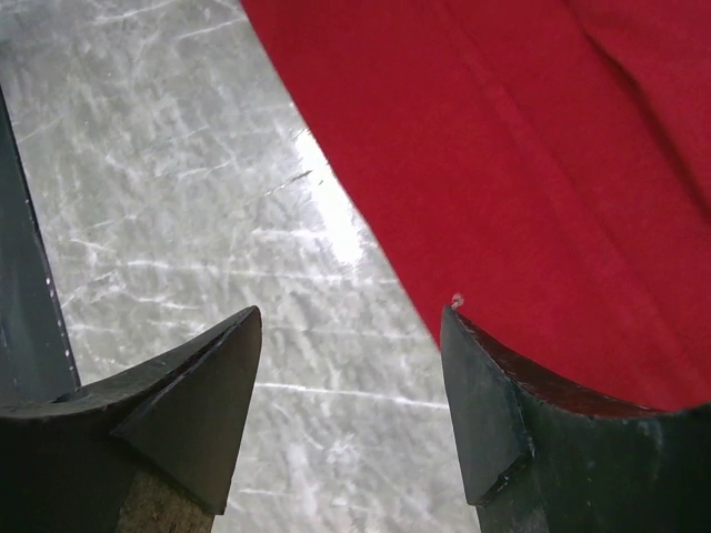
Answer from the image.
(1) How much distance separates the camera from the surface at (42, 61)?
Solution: That's 14.7 inches.
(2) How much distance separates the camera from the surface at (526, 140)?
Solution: That's 9.7 inches.
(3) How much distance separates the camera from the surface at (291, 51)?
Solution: That's 11.6 inches.
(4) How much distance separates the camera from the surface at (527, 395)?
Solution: That's 3.0 inches.
